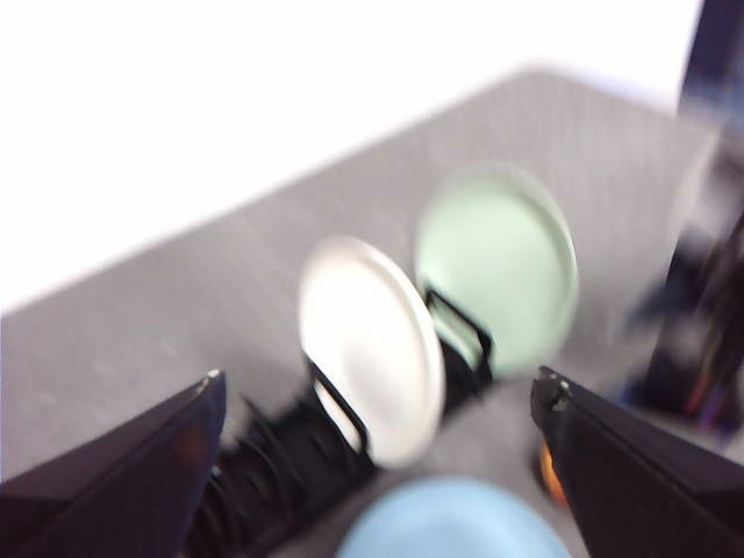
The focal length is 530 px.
Along the gripper's pointing direction, how far is the fingertip plane from the blue plate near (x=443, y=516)? Use a full sentence. Depth-wise, along the approach, the blue plate lies in front of the fingers by 262 mm.
how far is the blue plate off the gripper centerline, left or right? Use a full sentence. The left/right gap between the gripper fingers and the blue plate measures 57 mm right.
Tell me whether the blue plate is above or below the gripper axis in the wrist view, and how far. Use a full sentence. In the end effector frame, the vertical misalignment between the approach axis and the blue plate is 300 mm down.
